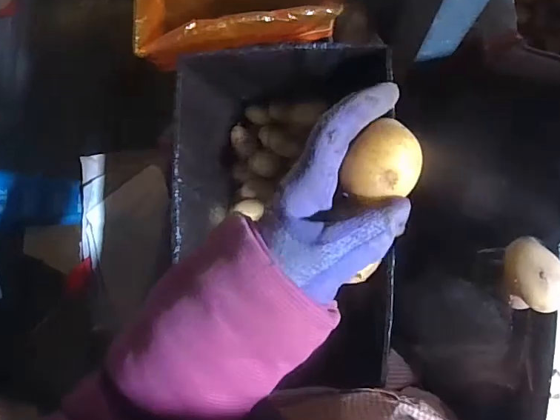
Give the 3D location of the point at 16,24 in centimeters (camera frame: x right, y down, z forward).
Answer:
(-105.1, -80.5, 152.5)

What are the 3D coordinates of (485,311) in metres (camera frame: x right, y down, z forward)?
(0.241, 0.111, 0.485)

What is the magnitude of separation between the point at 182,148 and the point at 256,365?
352mm

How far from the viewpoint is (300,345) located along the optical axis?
23.7 centimetres

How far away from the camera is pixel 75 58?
1.40m

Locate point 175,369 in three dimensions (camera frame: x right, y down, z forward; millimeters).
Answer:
(-55, 82, 223)

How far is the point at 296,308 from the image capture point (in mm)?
227

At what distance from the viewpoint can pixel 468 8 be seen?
40.4cm

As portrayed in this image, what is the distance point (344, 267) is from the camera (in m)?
0.23

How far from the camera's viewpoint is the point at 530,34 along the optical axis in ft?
2.24

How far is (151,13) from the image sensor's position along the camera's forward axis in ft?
2.13

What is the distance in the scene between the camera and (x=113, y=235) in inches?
29.34

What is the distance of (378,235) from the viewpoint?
22.8cm

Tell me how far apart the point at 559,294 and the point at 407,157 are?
197 mm
